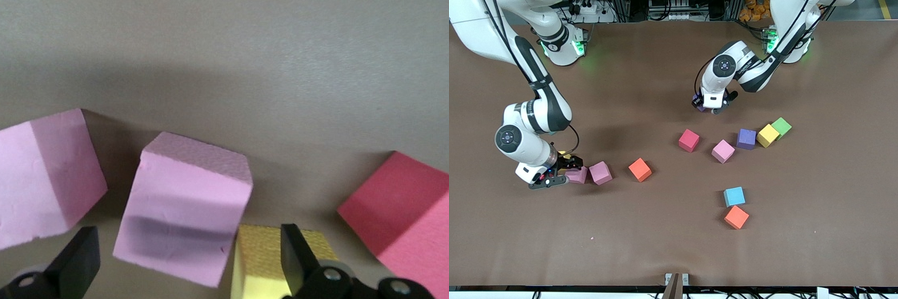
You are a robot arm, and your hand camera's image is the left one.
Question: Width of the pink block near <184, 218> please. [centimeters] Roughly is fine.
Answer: Around 6 centimeters

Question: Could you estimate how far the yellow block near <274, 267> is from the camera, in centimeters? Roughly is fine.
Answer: Around 18 centimeters

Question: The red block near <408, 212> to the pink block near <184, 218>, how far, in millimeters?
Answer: Around 121 millimeters

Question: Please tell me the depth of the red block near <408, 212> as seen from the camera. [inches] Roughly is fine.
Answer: Around 7 inches

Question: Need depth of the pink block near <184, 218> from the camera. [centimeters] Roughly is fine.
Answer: Around 16 centimeters

